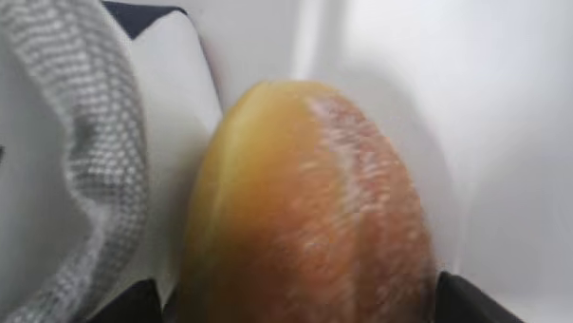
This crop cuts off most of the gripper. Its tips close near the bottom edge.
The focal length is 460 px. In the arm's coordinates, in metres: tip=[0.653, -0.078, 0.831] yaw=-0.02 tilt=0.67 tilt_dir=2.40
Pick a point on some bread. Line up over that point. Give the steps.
Bread: at (308, 285)
Going straight down, the gripper lands at: (296, 308)
Offset right in the image ≈ 0.015 m
Offset up in the image ≈ 0.010 m
Image right, in the arm's axes = (cos(yaw), sin(yaw)) = (cos(-0.02), sin(-0.02)) = (1.000, -0.020)
Image up, in the arm's axes = (-sin(yaw), cos(yaw)) = (0.020, 1.000)
Move = offset right · image right + offset up · image up = 0.015 · (1.000, -0.020) + 0.010 · (0.020, 1.000) = (0.015, 0.010) m
Goal = tip + move = (0.653, -0.078) + (0.015, 0.010) = (0.668, -0.068) m
Length of the move = √(0.015² + 0.010²) = 0.018 m
Lined up before moving (within 0.02 m)? 0.018 < 0.02, so yes
